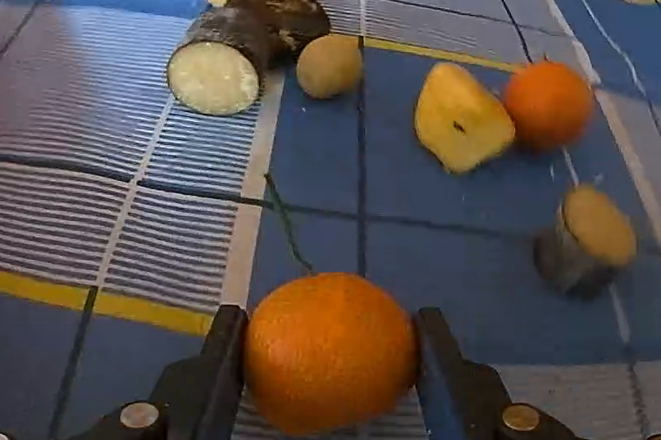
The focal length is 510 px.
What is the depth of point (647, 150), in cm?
22.0
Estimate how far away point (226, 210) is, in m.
0.161
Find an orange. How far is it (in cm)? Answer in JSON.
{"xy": [329, 342], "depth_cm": 9.4}
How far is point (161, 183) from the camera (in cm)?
16.3
